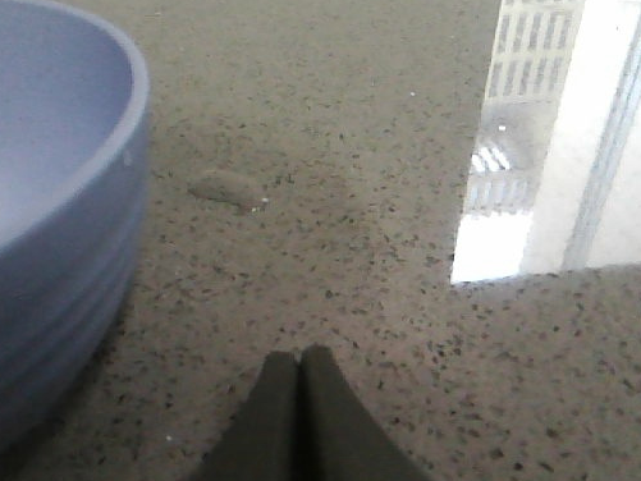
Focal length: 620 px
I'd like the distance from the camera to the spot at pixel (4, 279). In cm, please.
Roughly 9 cm.
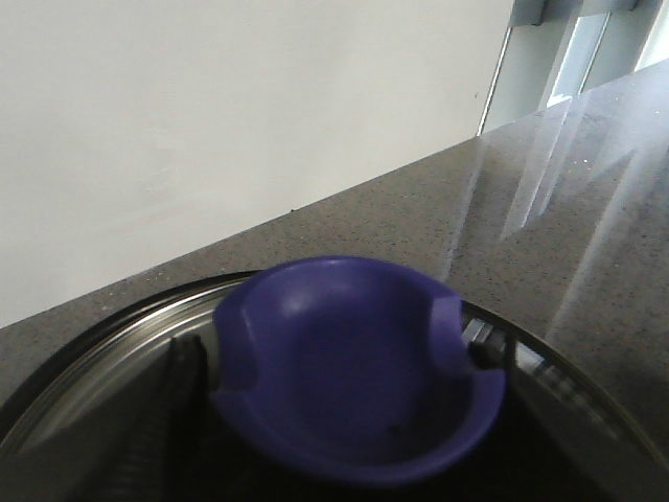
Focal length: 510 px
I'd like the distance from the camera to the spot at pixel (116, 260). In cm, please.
Roughly 38 cm.
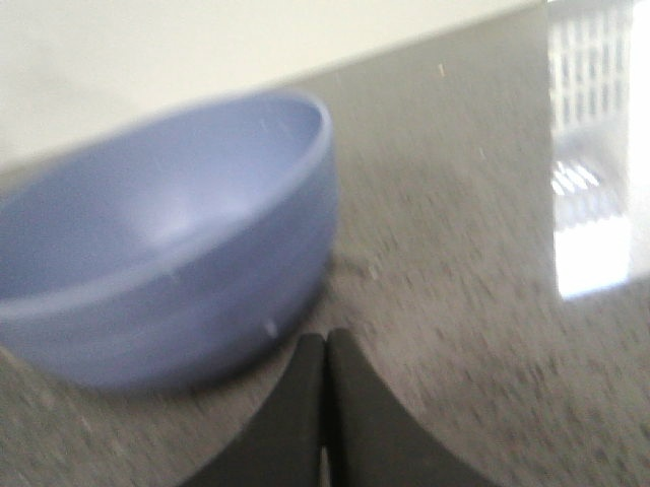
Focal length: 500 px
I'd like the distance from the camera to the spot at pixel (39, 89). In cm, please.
Roughly 52 cm.
